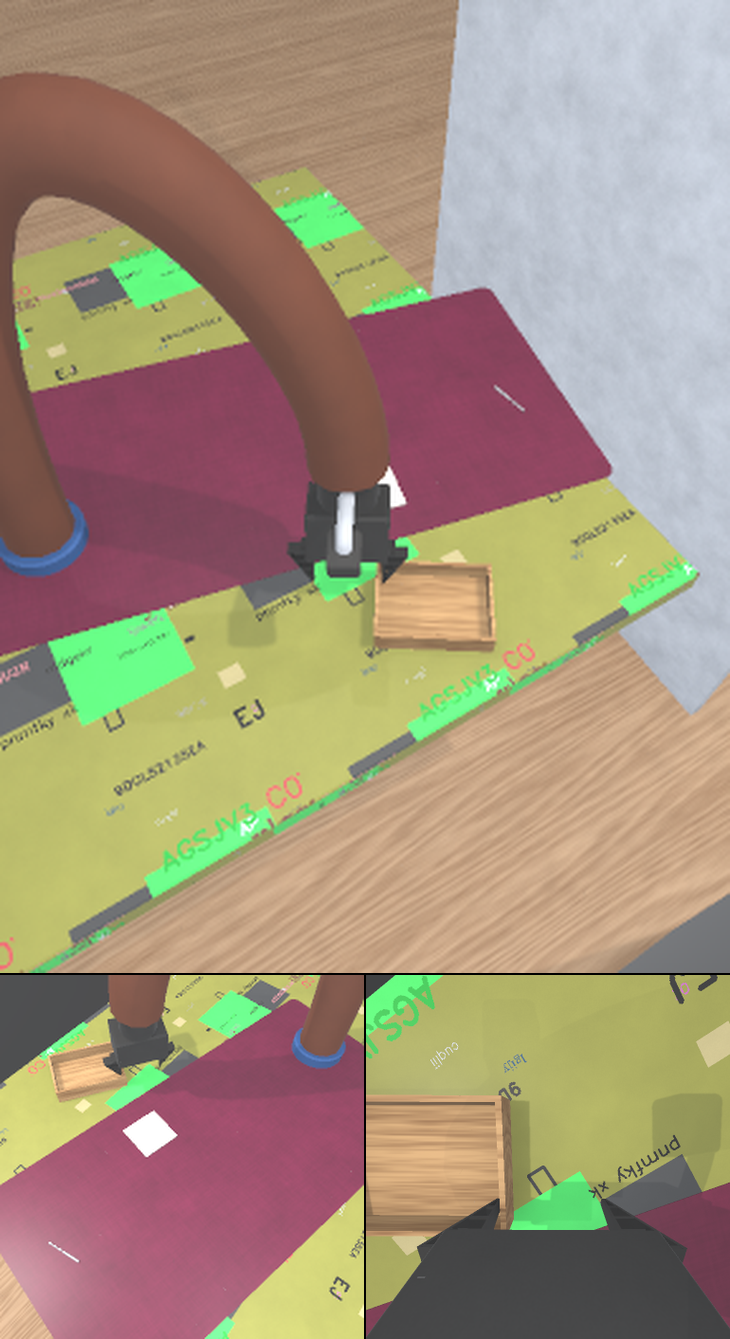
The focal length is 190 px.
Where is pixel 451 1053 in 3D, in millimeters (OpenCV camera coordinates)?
(-62, -66, 124)

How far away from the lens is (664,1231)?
0.469 feet

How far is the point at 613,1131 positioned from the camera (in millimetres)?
131

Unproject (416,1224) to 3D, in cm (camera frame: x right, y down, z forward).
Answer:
(-8.8, 4.4, 12.9)

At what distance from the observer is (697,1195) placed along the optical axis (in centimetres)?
13.8

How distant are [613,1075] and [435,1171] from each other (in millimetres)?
136

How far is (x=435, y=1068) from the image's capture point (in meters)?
0.125

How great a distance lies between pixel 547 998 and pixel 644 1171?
0.419 ft

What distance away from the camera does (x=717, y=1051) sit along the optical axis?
0.121 m

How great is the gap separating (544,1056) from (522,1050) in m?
0.014

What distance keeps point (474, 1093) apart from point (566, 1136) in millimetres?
67

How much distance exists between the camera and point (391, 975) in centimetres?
34.9

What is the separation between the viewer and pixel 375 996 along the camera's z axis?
118 millimetres

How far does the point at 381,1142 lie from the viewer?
0.132 metres

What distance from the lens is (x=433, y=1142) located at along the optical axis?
131 mm

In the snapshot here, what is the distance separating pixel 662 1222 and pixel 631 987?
157 millimetres

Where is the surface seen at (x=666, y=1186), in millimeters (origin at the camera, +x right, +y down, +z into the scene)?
(85, 21, 137)
